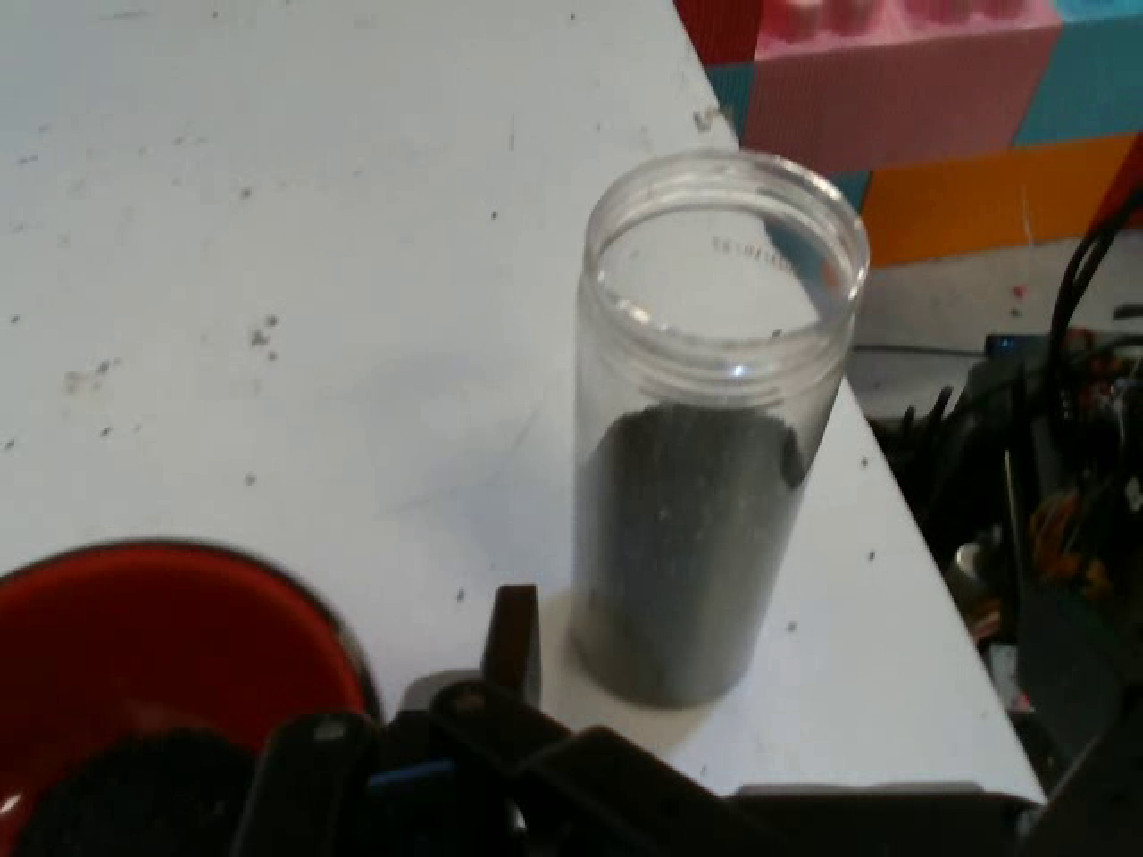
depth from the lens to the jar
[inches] 9.4
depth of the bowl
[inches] 13.5
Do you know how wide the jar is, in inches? 2.3
